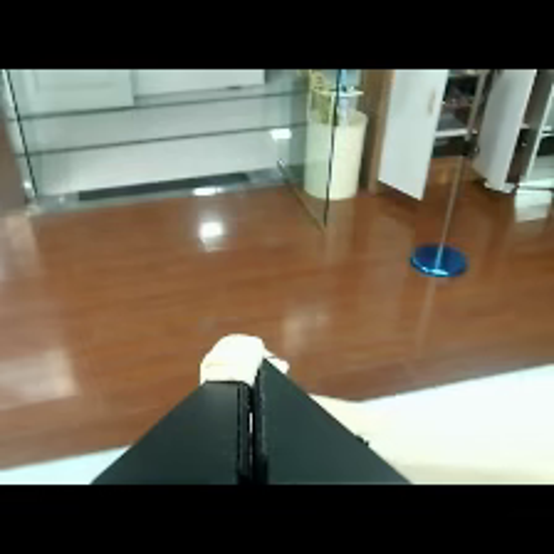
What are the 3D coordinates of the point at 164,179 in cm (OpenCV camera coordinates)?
(-29.7, -34.1, 188.8)

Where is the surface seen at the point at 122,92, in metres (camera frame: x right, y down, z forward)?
(-0.391, -0.559, 1.710)

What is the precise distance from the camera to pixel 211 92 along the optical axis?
1.792 meters

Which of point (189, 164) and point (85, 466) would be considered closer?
point (85, 466)

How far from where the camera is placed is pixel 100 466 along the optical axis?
0.845 m

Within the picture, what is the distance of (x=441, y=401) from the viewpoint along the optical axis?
0.938 meters

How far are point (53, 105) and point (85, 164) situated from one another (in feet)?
0.632

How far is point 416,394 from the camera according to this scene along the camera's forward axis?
95.0cm

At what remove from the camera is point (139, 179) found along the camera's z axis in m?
1.860

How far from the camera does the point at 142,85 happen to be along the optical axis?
1.715 metres

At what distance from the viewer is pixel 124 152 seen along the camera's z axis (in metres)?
1.801

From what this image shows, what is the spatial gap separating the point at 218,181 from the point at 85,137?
1.443 ft

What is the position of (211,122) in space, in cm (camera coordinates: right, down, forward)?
(-14.4, -50.9, 183.8)

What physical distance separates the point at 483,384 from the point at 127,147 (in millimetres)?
1268

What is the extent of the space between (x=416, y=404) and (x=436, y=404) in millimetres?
31

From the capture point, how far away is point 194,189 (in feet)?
6.336

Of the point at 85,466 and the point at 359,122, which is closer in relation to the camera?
the point at 85,466

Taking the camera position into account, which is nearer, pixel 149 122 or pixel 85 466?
pixel 85 466

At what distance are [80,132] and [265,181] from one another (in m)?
0.616

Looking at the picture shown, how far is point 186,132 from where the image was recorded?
1.833 metres

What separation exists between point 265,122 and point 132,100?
1.396 ft
